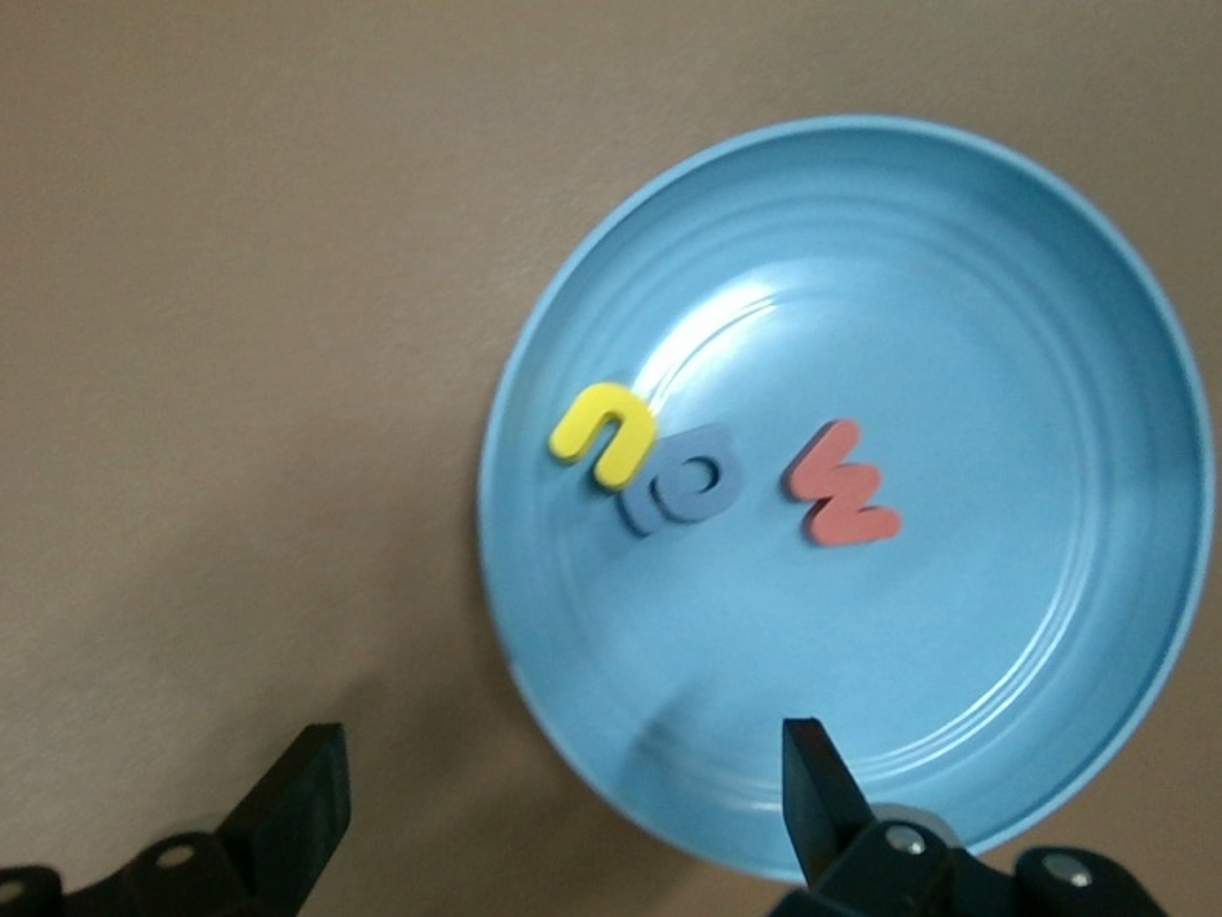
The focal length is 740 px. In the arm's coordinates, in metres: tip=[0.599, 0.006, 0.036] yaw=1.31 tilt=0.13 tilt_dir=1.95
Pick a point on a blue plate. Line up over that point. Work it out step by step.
Blue plate: pixel (892, 276)
Going straight down, the gripper lands at: (562, 700)
Offset right in the image: about 0.094 m
Offset up in the image: about 0.109 m
Image right, in the arm's axes = (cos(yaw), sin(yaw)) = (cos(1.31), sin(1.31)) = (0.258, 0.966)
Image up, in the arm's axes = (-sin(yaw), cos(yaw)) = (-0.966, 0.258)
Move = offset right * image right + offset up * image up = 0.094 * (0.258, 0.966) + 0.109 * (-0.966, 0.258) = (-0.081, 0.119) m
Goal = tip + move = (0.599, 0.006) + (-0.081, 0.119) = (0.518, 0.125) m
Length of the move = sqrt((-0.081)^2 + 0.119^2) = 0.144 m
Lined up to begin with (within 0.02 m)? 0.144 >= 0.02, so no
